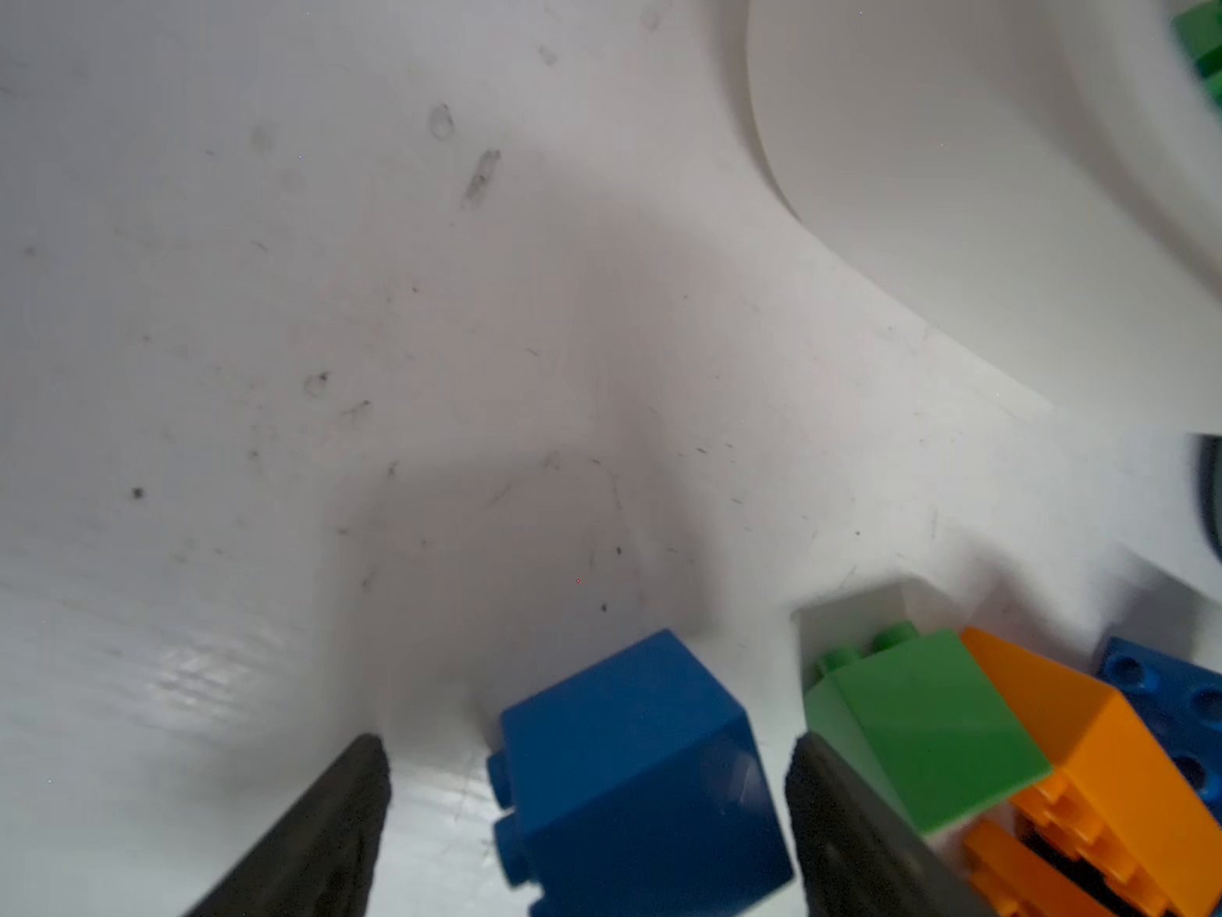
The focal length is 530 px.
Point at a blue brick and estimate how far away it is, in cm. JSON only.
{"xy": [636, 779], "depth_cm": 8.0}
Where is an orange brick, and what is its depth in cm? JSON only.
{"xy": [1102, 771], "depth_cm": 10.6}
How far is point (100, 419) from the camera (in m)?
0.08
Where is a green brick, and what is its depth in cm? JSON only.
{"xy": [926, 731], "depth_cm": 10.6}
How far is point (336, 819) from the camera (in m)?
0.08
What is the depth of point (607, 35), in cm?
9.7
